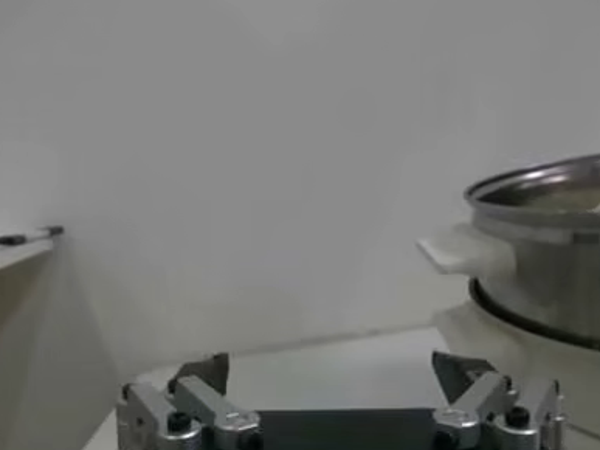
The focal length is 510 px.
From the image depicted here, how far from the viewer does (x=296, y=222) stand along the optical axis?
696 mm

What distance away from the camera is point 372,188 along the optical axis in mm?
682

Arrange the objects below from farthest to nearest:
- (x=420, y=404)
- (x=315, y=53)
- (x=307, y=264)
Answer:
1. (x=307, y=264)
2. (x=315, y=53)
3. (x=420, y=404)

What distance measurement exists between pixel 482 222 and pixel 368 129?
1.186ft

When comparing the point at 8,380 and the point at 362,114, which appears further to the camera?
the point at 8,380

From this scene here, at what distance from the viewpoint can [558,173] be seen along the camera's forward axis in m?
0.451

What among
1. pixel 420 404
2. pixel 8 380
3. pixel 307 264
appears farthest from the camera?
pixel 8 380

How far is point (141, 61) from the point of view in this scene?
672mm

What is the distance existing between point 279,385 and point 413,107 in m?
0.386

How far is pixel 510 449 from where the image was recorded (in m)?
0.145

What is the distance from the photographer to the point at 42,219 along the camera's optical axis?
71.7 centimetres

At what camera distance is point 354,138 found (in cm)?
67.1

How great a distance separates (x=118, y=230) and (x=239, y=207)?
0.573 feet

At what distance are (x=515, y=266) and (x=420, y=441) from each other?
6.88 inches

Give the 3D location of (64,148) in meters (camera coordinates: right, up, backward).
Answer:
(-0.321, 0.104, -0.698)

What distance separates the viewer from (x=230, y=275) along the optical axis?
71.5cm

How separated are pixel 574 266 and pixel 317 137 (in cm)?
45.2

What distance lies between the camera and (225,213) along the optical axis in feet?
2.297

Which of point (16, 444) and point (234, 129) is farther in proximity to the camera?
point (16, 444)

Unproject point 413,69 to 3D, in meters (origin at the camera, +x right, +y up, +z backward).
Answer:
(0.144, 0.197, -0.651)

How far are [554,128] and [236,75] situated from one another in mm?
415

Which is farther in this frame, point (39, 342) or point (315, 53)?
point (39, 342)

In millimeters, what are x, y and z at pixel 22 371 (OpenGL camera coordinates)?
(-419, -221, -760)
